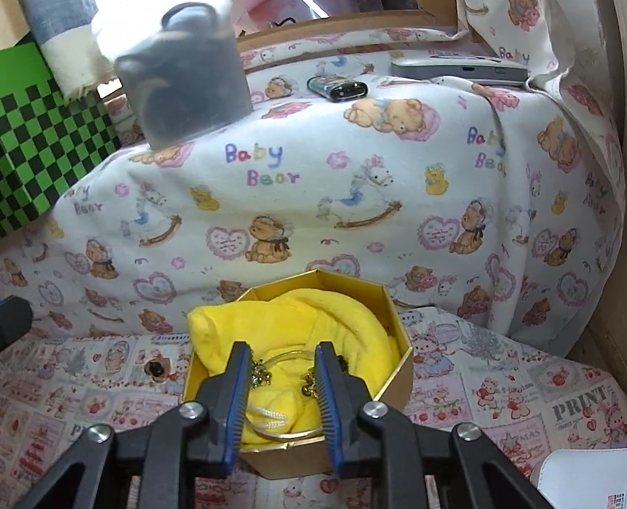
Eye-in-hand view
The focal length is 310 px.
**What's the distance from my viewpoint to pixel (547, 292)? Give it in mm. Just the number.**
217

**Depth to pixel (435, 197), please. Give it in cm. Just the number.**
16.7

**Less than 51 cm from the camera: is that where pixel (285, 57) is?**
yes

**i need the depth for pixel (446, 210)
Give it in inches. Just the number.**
6.8

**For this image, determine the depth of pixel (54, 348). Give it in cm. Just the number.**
23.9

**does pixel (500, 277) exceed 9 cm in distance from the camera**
yes

